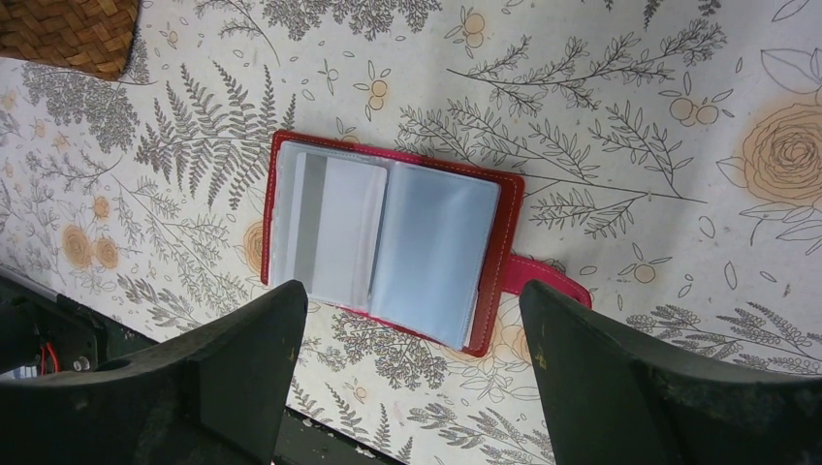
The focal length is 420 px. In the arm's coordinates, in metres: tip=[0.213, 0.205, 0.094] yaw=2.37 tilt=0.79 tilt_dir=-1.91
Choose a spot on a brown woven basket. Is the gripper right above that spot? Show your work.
Brown woven basket: pixel (73, 34)
Spot straight below the gripper: (471, 248)
Gap right in the image ~ -0.253 m
Gap up in the image ~ 0.125 m
Image right, in the arm's axes = (cos(yaw), sin(yaw)) = (cos(2.37), sin(2.37)) = (-0.717, 0.697)
Image up, in the arm's axes = (-sin(yaw), cos(yaw)) = (-0.697, -0.717)
Move = gap right * image right + gap up * image up = -0.253 * (-0.717, 0.697) + 0.125 * (-0.697, -0.717) = (0.094, -0.266) m
Goal = tip + move = (0.213, 0.205) + (0.094, -0.266) = (0.307, -0.061) m
Distance to move = sqrt(0.094**2 + (-0.266)**2) = 0.282 m
Lined up (within 0.02 m)? 0.282 >= 0.02, so no
